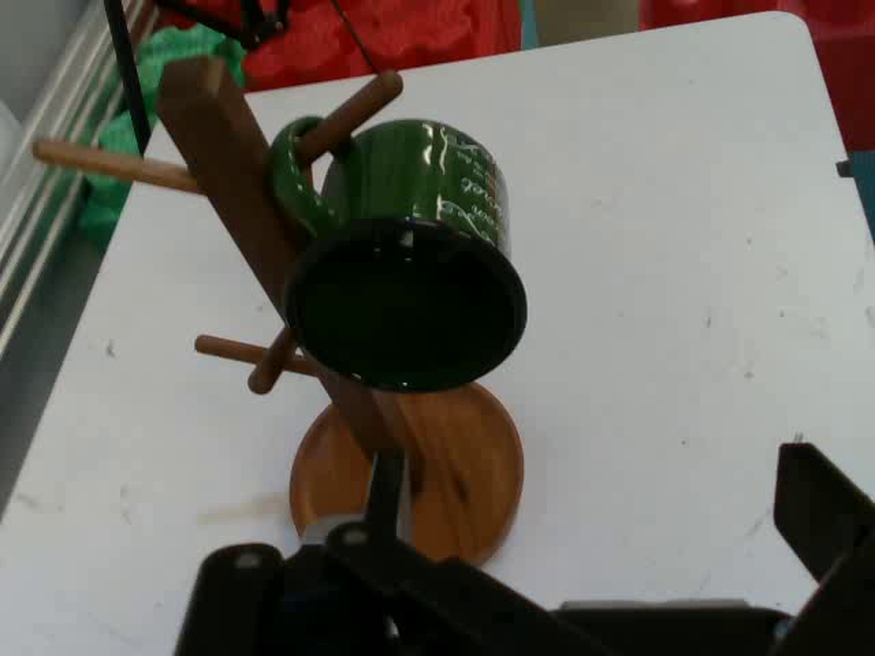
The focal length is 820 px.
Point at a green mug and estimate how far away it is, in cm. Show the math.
Position in the image: (405, 297)
Opposite edges: (385, 124), (415, 391)
Apparent span = √((415 − 385)² + (391 − 124)²) = 269 px
Physical span ≈ 10.8 cm
Distance from the camera = focal length × physical span / apparent span = 820 × 10.8 / 269 = 32.9 cm
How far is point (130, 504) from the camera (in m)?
0.56
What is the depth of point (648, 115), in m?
0.67
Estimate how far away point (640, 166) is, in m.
0.64
